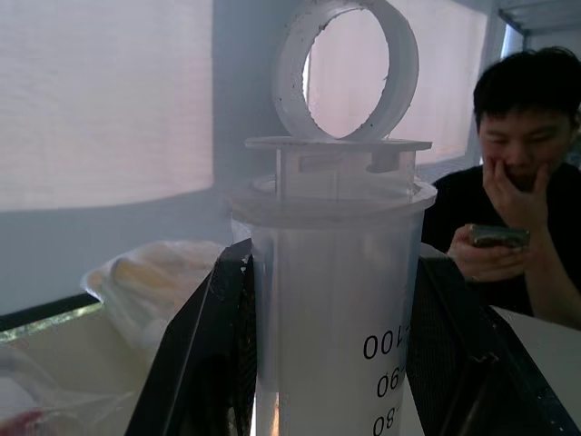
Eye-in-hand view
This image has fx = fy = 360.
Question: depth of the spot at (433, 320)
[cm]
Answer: Approx. 6.9 cm

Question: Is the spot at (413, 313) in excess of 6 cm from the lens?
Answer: Yes

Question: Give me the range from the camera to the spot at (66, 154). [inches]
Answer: Approx. 26.3 in

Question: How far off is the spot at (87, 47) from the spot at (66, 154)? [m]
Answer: Approx. 0.201 m

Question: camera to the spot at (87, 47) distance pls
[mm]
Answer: Approx. 650 mm

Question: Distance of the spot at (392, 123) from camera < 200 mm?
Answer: Yes

